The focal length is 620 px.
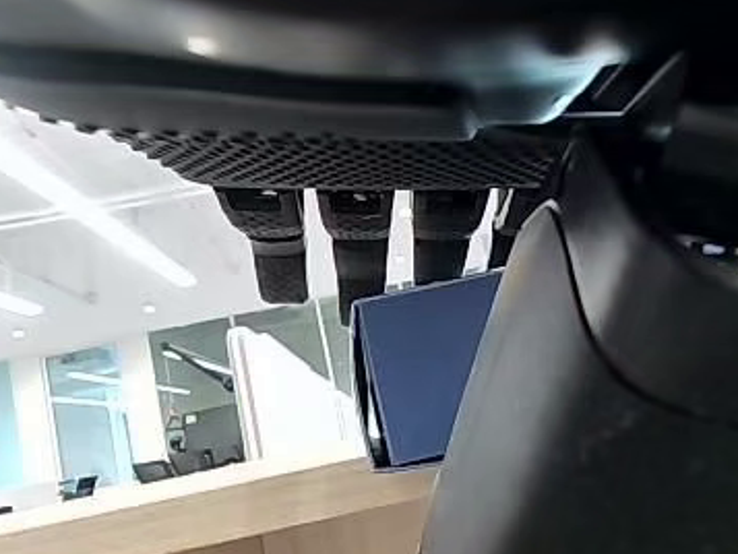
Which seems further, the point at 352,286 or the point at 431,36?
the point at 352,286

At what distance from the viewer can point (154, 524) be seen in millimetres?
203

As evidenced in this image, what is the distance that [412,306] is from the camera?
0.158 meters

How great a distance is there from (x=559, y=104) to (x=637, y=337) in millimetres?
24

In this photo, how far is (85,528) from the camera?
20.4 cm

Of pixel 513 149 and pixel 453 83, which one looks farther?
pixel 513 149

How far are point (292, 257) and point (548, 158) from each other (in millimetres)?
85

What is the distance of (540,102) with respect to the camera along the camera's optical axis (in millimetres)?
62

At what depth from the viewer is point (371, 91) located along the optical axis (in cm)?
6.2

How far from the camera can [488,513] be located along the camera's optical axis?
72 mm

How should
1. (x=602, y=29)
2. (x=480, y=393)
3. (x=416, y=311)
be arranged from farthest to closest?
(x=416, y=311), (x=480, y=393), (x=602, y=29)

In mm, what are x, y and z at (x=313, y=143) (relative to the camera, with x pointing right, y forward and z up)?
(-7, 78, 16)

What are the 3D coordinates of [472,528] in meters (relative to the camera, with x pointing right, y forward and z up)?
(0.013, 0.075, -0.031)

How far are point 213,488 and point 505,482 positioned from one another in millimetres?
158

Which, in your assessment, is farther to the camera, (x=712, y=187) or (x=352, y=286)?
(x=352, y=286)

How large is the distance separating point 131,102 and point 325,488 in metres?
0.165

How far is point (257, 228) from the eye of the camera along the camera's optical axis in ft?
0.467

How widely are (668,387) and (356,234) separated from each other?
9.8cm

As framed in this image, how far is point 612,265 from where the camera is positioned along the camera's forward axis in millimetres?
56

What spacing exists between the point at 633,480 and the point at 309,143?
5.3 cm

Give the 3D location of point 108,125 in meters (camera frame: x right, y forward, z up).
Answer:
(-0.028, 0.071, 0.016)

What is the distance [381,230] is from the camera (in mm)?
146

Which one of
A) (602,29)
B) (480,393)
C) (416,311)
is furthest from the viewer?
(416,311)
